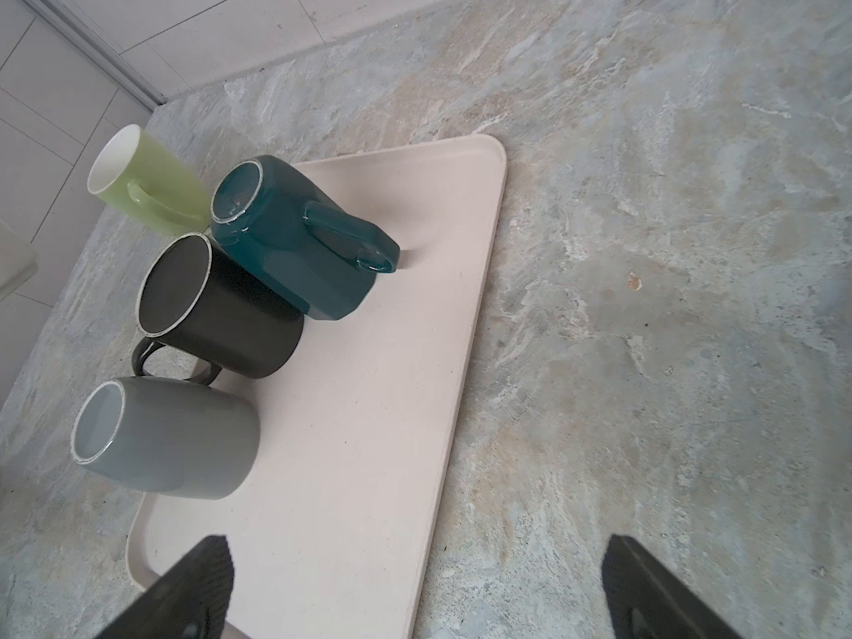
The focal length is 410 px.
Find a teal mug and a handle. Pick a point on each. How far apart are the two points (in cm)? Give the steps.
Teal mug: pixel (315, 253), depth: about 29.8 cm
Handle: pixel (376, 258), depth: about 31.9 cm
Difference across the image: about 4.2 cm
Depth difference = 31.9 - 29.8 = 2.1 cm
Total distance = sqrt(difference across the image^2 + depth difference^2) = sqrt(4.2^2 + 2.1^2) = 4.7 cm
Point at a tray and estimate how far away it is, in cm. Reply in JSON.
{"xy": [327, 522], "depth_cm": 28.8}
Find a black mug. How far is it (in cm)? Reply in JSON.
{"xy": [209, 311], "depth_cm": 29.4}
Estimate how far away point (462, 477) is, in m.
0.260
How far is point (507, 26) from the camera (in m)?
0.401
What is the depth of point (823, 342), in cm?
20.4
